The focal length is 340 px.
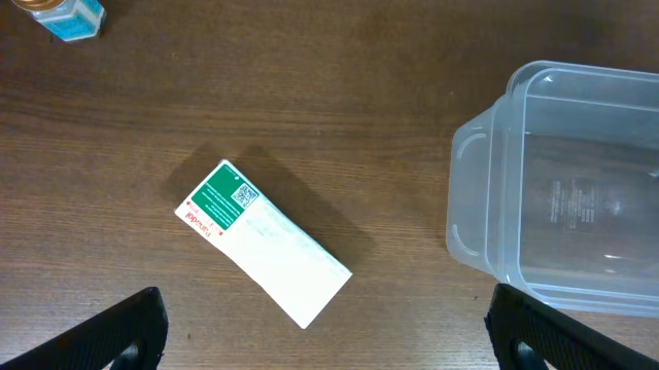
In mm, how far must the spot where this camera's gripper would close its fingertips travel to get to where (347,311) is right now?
176

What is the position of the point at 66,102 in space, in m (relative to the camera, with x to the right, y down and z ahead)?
(-0.204, -0.065, 0.254)

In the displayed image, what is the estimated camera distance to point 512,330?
0.275ft

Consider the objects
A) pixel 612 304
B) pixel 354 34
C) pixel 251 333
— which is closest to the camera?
pixel 612 304

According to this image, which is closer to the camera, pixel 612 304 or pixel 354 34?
pixel 612 304

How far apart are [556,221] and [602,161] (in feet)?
0.226

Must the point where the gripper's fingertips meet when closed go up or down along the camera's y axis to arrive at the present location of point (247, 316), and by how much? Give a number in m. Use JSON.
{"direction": "down", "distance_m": 0.065}

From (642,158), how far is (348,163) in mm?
260

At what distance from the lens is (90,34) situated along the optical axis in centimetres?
25.3

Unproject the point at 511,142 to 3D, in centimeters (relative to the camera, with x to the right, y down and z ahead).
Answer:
(9.7, -2.4, 17.9)

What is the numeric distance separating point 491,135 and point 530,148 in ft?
0.312

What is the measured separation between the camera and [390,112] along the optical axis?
0.276 meters

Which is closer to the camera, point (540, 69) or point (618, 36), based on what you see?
point (540, 69)

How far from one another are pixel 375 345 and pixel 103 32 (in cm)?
32.6

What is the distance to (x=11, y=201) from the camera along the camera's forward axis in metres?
0.245

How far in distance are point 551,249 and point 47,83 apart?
423 mm

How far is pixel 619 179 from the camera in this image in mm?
286

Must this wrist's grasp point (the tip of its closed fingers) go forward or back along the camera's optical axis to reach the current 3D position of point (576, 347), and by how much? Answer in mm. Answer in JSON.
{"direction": "back", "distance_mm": 32}

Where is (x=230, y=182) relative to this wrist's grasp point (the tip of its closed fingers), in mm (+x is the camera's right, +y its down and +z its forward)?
(-69, -36, 136)

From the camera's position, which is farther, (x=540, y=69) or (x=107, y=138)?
(x=107, y=138)

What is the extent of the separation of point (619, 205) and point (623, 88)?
0.458 feet

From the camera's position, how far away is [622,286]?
27.9 centimetres

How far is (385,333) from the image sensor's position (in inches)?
10.20

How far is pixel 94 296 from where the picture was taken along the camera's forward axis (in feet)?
0.799

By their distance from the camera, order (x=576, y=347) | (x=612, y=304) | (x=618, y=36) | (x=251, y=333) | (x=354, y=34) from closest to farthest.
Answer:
(x=576, y=347) → (x=612, y=304) → (x=251, y=333) → (x=354, y=34) → (x=618, y=36)

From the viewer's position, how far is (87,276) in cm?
24.4

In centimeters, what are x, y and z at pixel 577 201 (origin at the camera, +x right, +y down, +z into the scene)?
(20.9, 1.4, 28.1)
